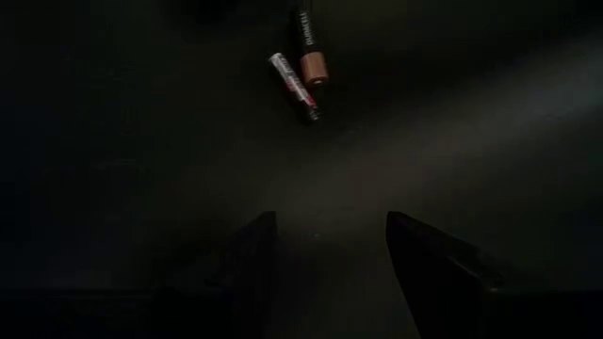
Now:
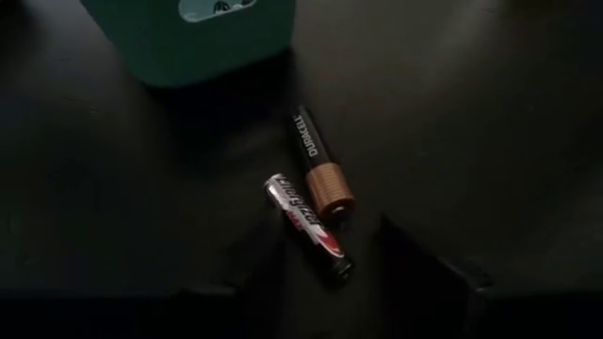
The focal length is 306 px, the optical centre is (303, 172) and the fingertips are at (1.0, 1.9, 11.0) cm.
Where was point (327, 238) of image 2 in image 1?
[308, 97]
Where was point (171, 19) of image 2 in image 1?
out of view
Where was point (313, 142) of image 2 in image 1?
[310, 35]
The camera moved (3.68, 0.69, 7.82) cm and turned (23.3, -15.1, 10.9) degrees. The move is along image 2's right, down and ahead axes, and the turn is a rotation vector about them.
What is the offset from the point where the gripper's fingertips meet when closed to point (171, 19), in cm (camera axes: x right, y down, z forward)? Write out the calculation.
In image 1: out of view, so can't triangulate
Depth ≈ 12.0 cm
Right of the camera = (x - centre x) * depth / focal length = (171 - 303) * 12.0 / 306 = -5.2 cm
Down from the camera = (y - centre y) * depth / focal length = (19 - 172) * 12.0 / 306 = -6.0 cm
Offset = (right, down, depth) - fingertips = (-5.2, -6.0, 12.0) - (1.0, 1.9, 11.0) = (-6.2, -7.9, 1.0) cm
Between the fingers? no
